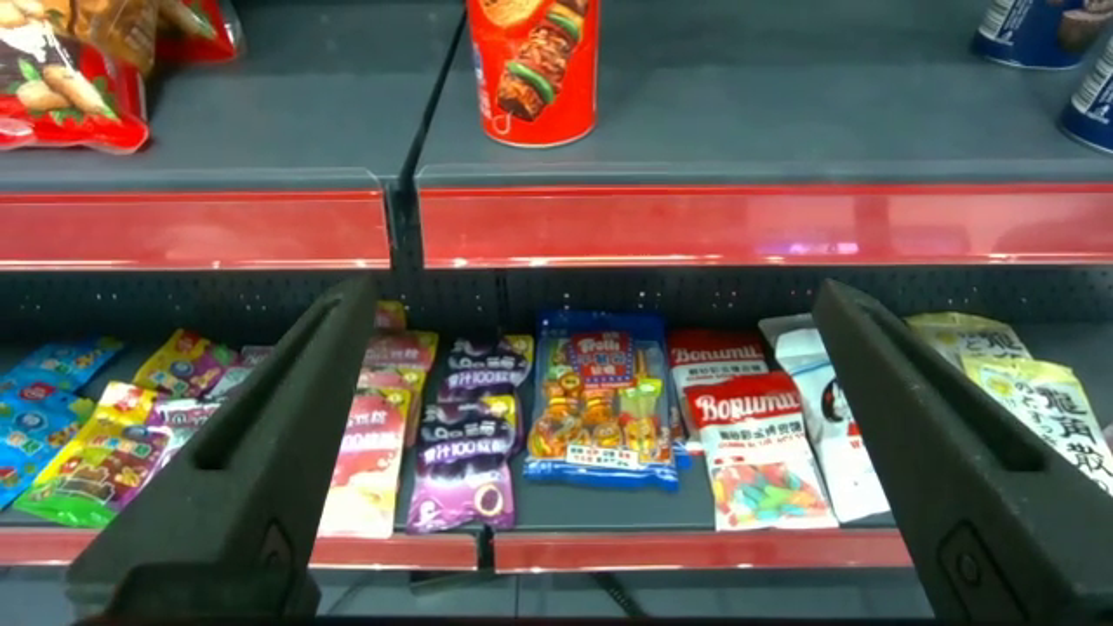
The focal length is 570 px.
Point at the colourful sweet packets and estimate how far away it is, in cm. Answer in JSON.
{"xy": [599, 400], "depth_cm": 63.8}
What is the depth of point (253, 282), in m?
0.75
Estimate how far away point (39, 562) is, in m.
0.62
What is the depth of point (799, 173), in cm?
31.4
